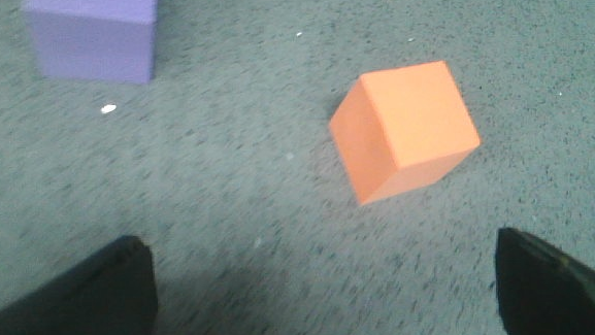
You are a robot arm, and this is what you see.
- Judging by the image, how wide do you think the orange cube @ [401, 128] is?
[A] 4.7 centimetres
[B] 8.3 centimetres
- B
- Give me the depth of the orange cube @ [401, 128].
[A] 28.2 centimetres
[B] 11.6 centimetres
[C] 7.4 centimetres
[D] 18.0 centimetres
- A
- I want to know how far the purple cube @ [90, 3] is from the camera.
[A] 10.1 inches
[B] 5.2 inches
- A
